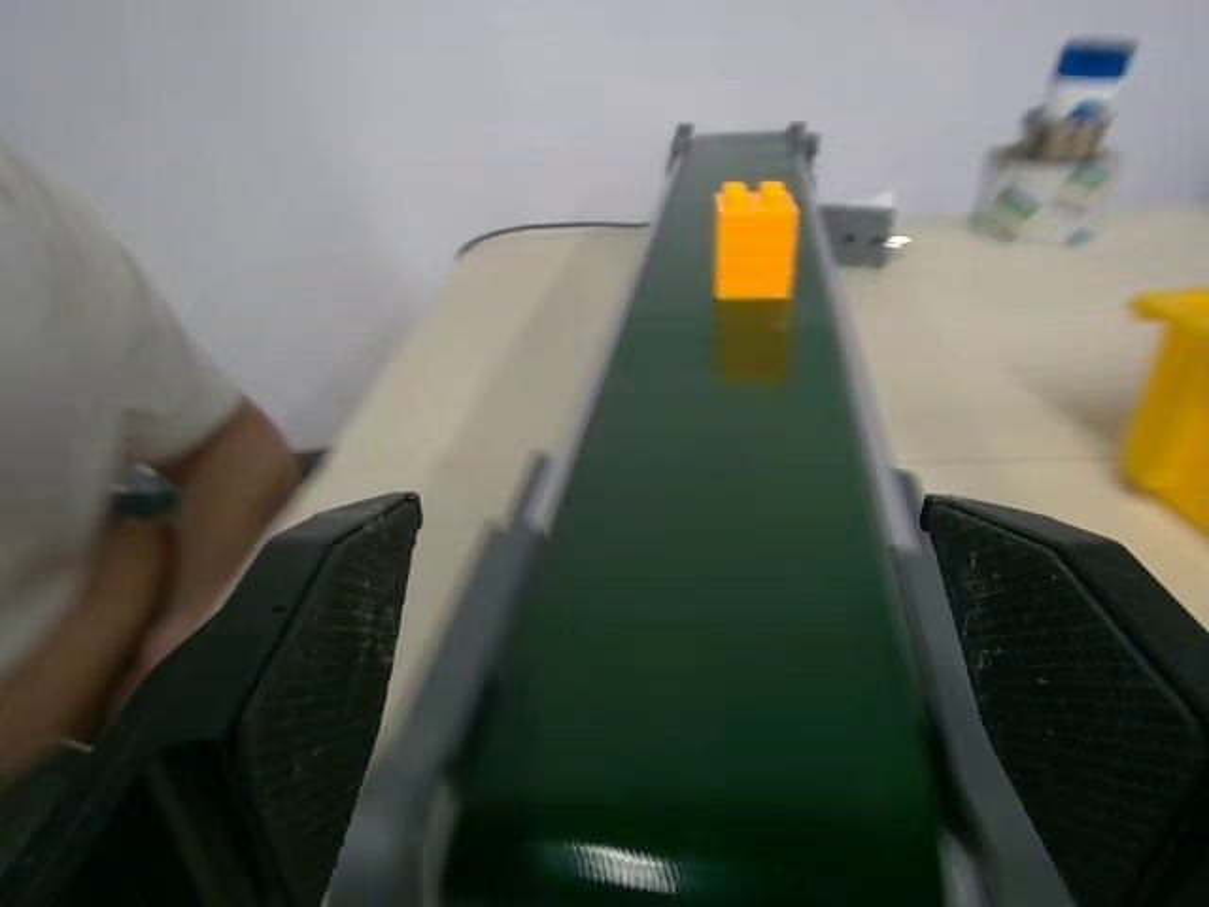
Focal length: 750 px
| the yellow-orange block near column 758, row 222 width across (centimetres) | 3 |
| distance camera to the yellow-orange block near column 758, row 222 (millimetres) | 273 |
